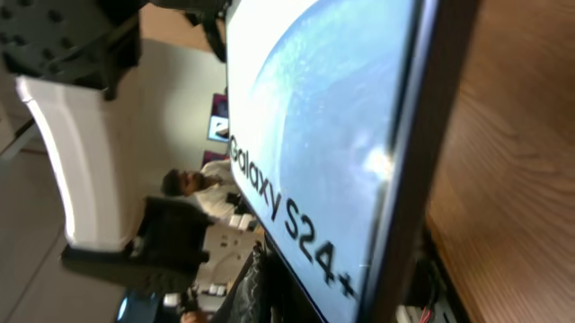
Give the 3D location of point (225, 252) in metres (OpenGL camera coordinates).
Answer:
(-0.067, -0.105, -0.330)

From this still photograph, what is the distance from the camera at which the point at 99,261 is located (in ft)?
0.88

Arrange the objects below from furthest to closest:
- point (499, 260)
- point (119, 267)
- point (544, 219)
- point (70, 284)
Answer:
point (70, 284) > point (499, 260) > point (544, 219) > point (119, 267)

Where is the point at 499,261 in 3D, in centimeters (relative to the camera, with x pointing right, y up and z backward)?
(26.9, -12.7, -36.0)

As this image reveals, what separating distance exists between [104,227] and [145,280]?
73 mm

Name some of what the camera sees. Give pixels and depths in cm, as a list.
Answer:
- phone screen (314, 117): 5.1 cm

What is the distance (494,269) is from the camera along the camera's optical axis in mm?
364

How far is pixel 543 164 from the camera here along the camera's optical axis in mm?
333

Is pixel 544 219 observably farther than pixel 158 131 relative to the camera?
No

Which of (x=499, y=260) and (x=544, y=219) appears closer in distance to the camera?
(x=544, y=219)

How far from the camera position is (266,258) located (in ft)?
0.28

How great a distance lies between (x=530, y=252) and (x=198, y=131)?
3589 millimetres

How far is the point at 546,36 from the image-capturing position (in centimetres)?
35.8

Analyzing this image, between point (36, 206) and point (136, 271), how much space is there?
4.21 m

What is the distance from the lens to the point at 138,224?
0.995 ft

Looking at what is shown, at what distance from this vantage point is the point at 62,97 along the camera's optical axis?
0.591 feet

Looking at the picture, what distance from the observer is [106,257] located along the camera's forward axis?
0.27m
